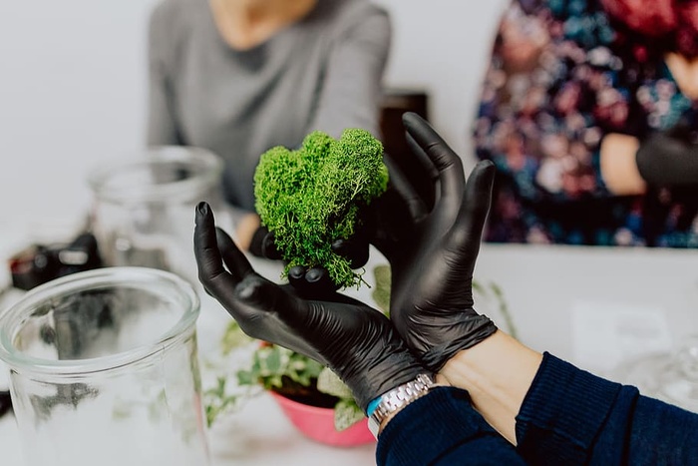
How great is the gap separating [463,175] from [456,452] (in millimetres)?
273

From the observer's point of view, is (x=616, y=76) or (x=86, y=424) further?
(x=616, y=76)

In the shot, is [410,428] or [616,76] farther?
[616,76]

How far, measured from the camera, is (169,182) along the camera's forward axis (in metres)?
1.21

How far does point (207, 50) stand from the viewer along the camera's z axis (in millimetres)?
1475

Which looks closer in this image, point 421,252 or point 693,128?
point 421,252

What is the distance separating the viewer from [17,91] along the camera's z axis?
209 cm

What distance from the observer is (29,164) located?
217 centimetres

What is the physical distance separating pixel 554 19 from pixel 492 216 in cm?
48

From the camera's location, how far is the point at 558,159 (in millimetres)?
1465

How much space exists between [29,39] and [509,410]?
77.8 inches

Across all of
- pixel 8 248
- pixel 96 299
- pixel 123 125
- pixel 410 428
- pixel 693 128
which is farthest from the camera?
pixel 123 125

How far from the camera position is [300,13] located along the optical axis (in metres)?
1.42

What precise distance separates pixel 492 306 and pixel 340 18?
0.83 m

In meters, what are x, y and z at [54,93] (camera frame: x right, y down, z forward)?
(-0.95, -0.45, 2.09)

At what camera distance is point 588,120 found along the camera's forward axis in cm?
147

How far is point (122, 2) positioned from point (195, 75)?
70cm

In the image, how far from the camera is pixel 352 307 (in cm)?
62

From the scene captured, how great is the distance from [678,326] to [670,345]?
0.19ft

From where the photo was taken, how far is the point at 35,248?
42.1 inches

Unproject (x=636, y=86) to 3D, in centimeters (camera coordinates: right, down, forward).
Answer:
(64, -33, 144)

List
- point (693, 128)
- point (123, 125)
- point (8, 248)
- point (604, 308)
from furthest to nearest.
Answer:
point (123, 125)
point (693, 128)
point (8, 248)
point (604, 308)

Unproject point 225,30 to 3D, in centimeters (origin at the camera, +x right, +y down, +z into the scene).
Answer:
(-28, -46, 145)
